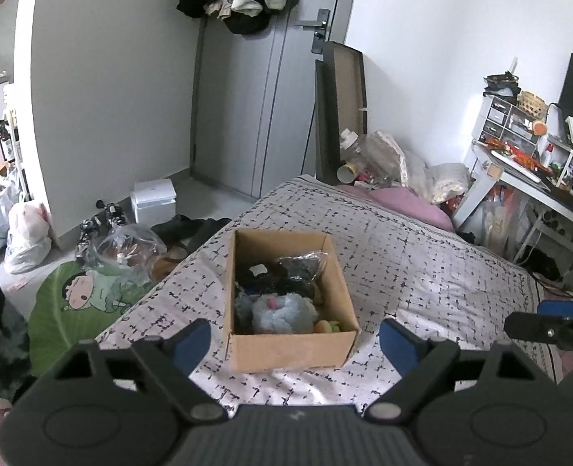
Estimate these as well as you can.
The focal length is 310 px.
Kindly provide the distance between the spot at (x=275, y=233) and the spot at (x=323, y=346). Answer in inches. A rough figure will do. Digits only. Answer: 8
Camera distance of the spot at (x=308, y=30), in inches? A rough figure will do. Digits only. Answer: 44
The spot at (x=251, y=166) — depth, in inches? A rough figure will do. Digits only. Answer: 62
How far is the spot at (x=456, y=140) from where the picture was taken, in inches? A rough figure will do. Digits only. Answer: 41
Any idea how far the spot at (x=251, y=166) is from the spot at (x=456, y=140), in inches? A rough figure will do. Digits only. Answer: 40
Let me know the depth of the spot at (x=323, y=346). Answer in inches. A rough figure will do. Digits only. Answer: 14
